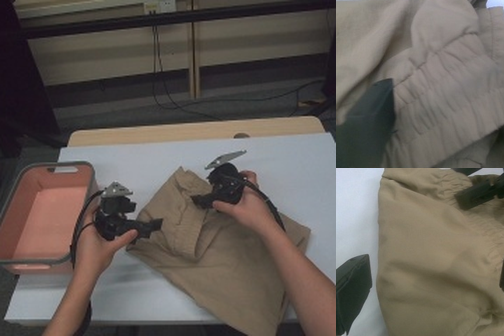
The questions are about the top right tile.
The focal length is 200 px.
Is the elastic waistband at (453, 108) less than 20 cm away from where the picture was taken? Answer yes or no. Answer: yes
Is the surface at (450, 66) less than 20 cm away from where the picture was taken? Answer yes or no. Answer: yes
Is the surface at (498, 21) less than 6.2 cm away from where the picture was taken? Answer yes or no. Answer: no
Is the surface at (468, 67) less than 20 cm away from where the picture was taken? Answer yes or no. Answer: yes
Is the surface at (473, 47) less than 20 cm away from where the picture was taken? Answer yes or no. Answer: yes
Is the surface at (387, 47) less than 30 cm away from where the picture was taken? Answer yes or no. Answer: yes
